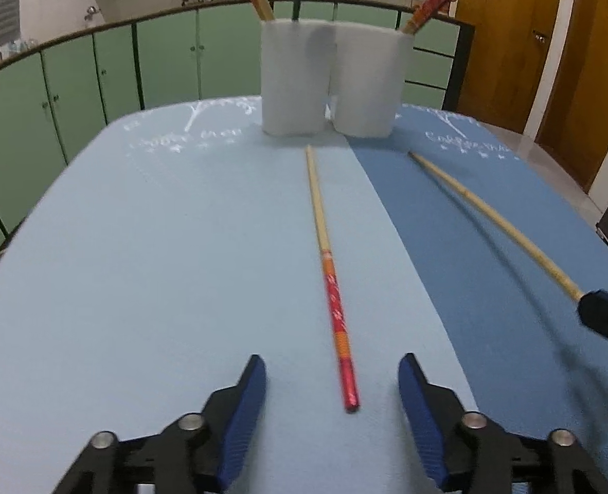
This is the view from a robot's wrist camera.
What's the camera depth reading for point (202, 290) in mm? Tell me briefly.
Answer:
Point (202, 290) lies at roughly 159 millimetres from the camera.
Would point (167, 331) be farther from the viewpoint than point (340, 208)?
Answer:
no
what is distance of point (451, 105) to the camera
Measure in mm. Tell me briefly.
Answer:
The camera sees point (451, 105) at a depth of 1724 millimetres.
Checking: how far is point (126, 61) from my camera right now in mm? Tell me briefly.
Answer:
In this image, the depth of point (126, 61) is roughly 1556 millimetres.
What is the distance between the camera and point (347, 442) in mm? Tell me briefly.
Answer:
The distance from the camera to point (347, 442) is 103 millimetres.
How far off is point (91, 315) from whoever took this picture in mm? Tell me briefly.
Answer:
From the viewpoint of this photo, point (91, 315) is 144 millimetres away.
